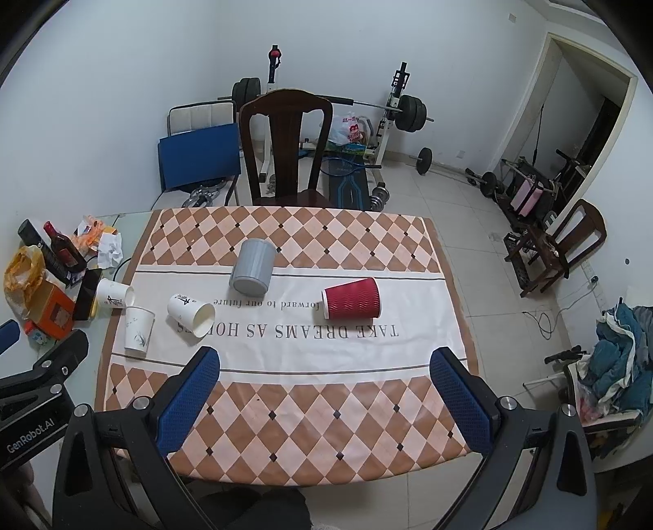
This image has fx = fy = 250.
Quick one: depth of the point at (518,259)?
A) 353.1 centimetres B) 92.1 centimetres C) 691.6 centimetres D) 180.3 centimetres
D) 180.3 centimetres
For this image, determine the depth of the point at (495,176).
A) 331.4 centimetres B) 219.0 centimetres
B) 219.0 centimetres
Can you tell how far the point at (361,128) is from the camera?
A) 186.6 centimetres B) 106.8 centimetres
A) 186.6 centimetres
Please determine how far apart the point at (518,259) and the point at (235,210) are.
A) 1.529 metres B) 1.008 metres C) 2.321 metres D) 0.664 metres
C) 2.321 metres
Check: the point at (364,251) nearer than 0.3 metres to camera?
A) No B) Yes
A) No
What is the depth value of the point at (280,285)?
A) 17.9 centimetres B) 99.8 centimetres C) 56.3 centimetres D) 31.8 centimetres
C) 56.3 centimetres
